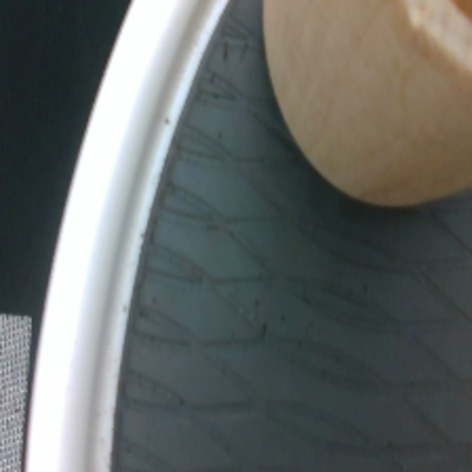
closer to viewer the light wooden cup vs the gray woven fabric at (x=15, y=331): the light wooden cup
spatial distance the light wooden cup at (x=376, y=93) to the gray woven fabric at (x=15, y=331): 269 mm
